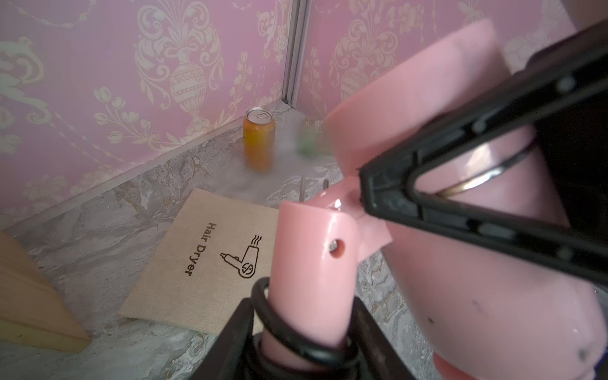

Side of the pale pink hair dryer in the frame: right.
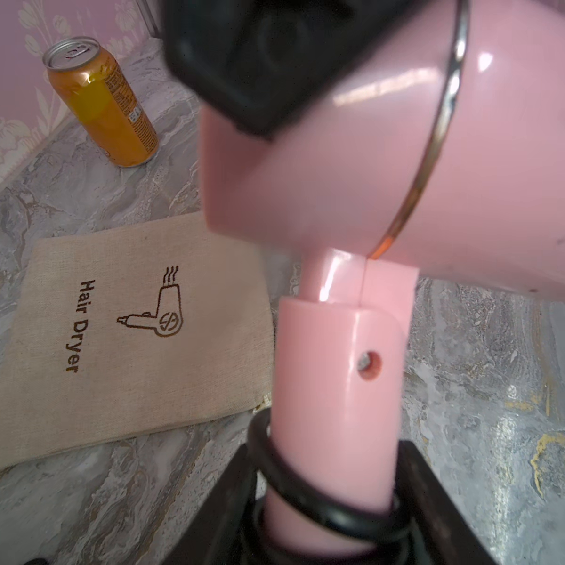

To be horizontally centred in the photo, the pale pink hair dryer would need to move left.
